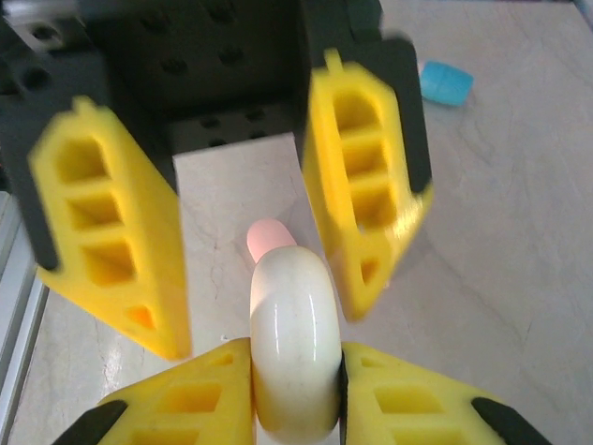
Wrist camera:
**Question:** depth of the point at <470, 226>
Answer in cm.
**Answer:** Roughly 39.4 centimetres

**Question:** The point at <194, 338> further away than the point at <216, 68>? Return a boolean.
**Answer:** True

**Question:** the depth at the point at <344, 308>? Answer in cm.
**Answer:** Roughly 9.6 centimetres

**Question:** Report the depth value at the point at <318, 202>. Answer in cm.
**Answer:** Roughly 9.9 centimetres

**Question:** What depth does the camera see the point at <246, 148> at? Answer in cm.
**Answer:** Roughly 42.4 centimetres

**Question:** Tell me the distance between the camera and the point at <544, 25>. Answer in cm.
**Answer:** Roughly 57.0 centimetres

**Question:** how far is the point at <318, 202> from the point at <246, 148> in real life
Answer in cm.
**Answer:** Roughly 34.0 centimetres

